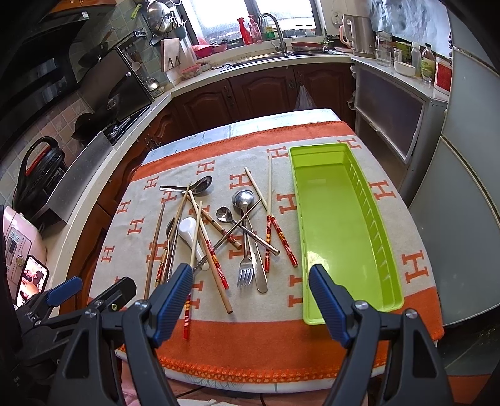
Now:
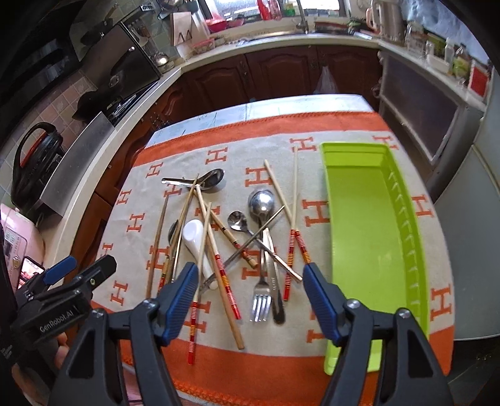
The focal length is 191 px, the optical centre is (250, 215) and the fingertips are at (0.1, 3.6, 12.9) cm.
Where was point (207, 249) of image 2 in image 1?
[199, 238]
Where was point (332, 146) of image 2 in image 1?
[298, 150]
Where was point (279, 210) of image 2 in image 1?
[257, 203]
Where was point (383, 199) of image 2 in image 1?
[346, 188]
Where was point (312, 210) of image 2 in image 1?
[285, 201]
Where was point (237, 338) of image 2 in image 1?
[226, 304]
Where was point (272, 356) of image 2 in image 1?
[259, 322]
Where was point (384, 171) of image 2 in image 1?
[347, 166]
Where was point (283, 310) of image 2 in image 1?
[265, 280]
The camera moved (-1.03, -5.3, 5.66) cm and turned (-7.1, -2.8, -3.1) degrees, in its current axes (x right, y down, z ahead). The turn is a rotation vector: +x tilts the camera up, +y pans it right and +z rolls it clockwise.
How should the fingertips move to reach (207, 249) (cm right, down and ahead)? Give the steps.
Same point in image 1: (199, 238)
Lens distortion: small
Corrected for the turn = (199, 238) rotated by (7.1, 2.8, 3.1) degrees = (209, 212)
Parallax in y = 212 - 249 = -37 px
Pixels from centre = 212 - 215 = -3 px
Depth = (focal length · move down - pixels from centre · move ahead) / parallax = (191 · (-5.3) - (-3) · 5.66) / (-37) = (-1012.3 - (-16.98)) / (-37) = -995.32 / (-37) = 26.9 cm
Right of the camera ≈ -6.2 cm
Down from the camera ≈ 4.9 cm
From the fingertips = (right, down, depth) - fingertips = (-6.2, 4.9, 26.9) - (0.1, 3.6, 12.9) = (-6.3, 1.3, 14.0) cm
If I closed now, would that point be between the fingertips? no
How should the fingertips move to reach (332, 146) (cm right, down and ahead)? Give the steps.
Same point in image 1: (298, 150)
Lens distortion: too large to triangulate
Estimated depth ≈ 26.0 cm
Right of the camera ≈ 12.4 cm
Down from the camera ≈ -10.5 cm
From the fingertips = (right, down, depth) - fingertips = (12.4, -10.5, 26.0) - (0.1, 3.6, 12.9) = (12.3, -14.1, 13.1) cm
If I closed now, would that point be between the fingertips? no
